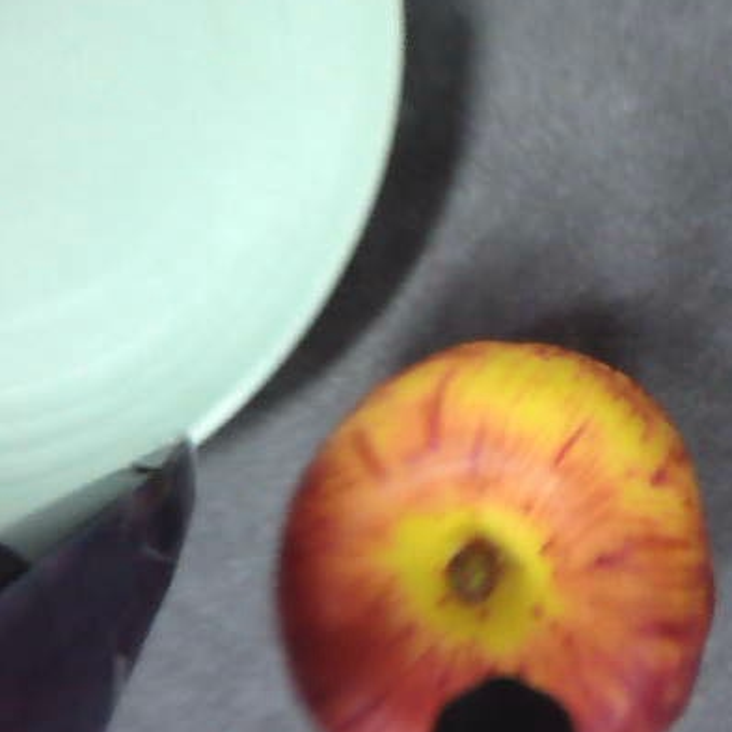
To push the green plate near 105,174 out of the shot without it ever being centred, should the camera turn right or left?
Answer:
right
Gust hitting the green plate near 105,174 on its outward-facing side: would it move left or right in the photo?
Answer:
right
